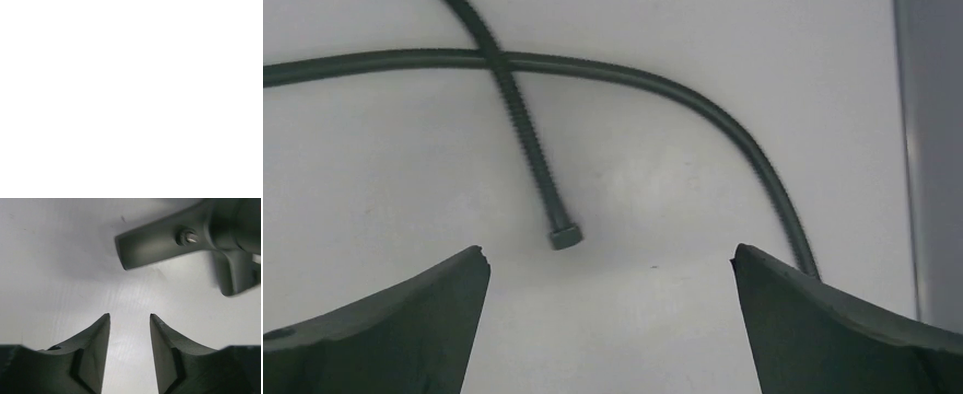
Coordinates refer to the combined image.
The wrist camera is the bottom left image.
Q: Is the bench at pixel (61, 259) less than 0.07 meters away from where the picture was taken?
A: No.
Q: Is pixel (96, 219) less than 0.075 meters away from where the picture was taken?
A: No.
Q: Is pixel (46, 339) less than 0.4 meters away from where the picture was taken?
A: Yes.
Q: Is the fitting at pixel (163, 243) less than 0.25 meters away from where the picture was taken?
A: Yes.
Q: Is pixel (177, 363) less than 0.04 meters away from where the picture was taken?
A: No.
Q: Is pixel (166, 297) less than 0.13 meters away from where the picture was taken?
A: No.
